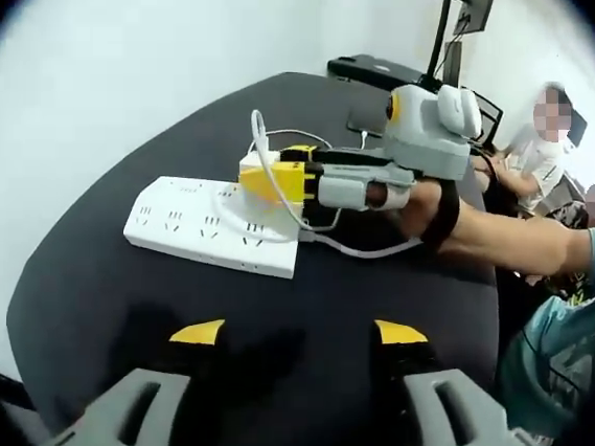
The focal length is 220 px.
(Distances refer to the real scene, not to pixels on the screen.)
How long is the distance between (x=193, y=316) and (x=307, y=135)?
35.1 centimetres

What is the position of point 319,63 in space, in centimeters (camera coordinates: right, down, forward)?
(12.2, -86.5, 97.0)

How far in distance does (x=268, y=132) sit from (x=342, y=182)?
296mm

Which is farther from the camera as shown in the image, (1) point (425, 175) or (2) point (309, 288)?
(2) point (309, 288)

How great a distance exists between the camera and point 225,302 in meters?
0.190

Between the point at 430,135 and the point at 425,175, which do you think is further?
the point at 425,175

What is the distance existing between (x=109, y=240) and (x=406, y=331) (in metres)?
0.332

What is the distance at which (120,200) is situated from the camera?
0.262m

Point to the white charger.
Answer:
[255,159]

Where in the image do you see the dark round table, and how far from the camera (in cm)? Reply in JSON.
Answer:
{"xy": [113, 288], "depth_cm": 17.8}

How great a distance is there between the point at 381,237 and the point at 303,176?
0.472 feet

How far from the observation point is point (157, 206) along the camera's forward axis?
214mm

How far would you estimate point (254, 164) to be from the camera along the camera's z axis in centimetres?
17.5

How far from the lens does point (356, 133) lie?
418 millimetres

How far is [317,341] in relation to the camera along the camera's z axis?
0.173 meters

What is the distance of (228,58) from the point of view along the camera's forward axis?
463 millimetres

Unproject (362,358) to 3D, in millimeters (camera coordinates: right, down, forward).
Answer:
(58, 119, 163)

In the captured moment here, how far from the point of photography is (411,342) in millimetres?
78

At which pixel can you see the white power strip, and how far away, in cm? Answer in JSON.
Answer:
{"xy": [214, 225], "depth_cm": 20.7}

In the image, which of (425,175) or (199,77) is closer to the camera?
(425,175)
